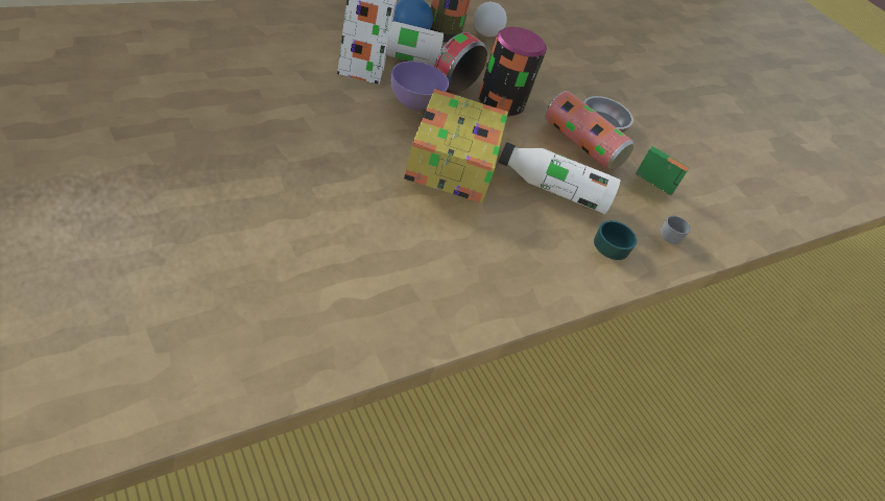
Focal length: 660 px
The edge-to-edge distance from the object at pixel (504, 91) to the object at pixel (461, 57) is 1 cm.
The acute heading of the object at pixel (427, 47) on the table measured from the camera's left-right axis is 3 degrees.
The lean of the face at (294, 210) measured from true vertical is 90 degrees.
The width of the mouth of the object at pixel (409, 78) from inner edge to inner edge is 8 cm.
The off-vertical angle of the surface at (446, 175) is 0 degrees.
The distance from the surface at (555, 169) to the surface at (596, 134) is 12 cm.
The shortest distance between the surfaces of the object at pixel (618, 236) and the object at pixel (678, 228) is 6 cm.
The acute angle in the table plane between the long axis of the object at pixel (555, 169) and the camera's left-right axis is 19 degrees.
